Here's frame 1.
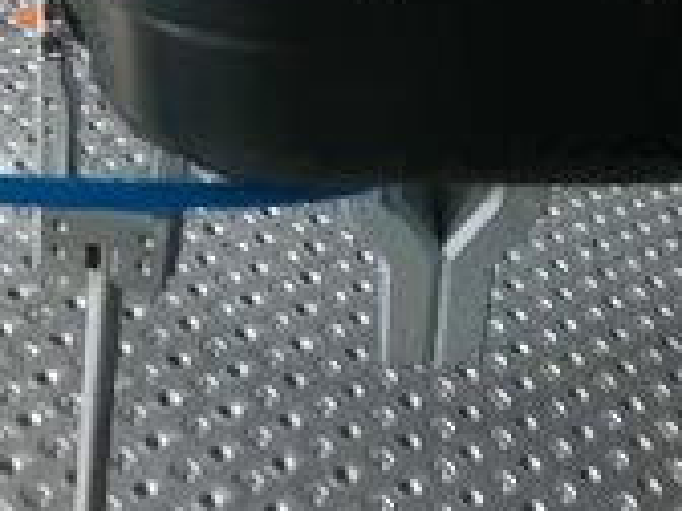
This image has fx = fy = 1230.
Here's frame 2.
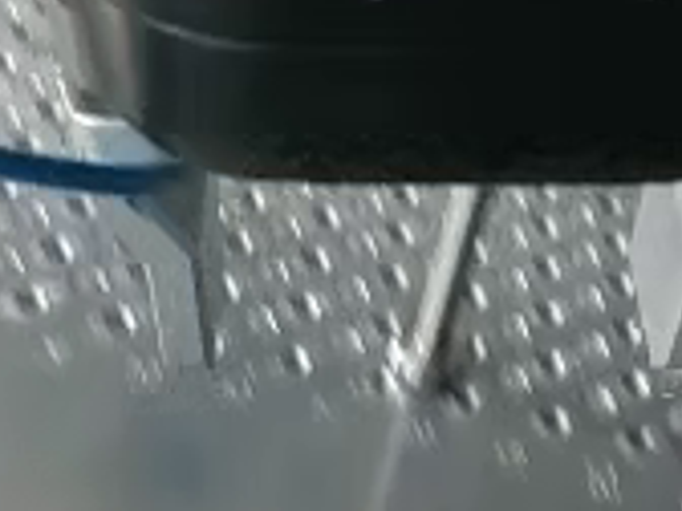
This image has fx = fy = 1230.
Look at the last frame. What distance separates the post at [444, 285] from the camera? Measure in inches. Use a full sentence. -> From the lens, the post at [444, 285] is about 10.6 inches away.
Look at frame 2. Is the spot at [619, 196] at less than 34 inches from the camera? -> Yes
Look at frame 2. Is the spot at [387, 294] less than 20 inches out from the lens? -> Yes
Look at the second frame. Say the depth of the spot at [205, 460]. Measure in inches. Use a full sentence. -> The photo places the spot at [205, 460] at a depth of 9.7 inches.
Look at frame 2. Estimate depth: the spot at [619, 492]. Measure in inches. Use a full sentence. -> The spot at [619, 492] appears at a camera distance of 10.3 inches.
